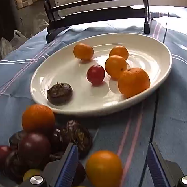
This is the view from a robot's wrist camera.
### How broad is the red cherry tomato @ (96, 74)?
around 3 cm

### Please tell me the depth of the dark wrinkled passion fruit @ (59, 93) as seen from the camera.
around 26 cm

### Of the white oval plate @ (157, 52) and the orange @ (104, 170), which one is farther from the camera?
the white oval plate

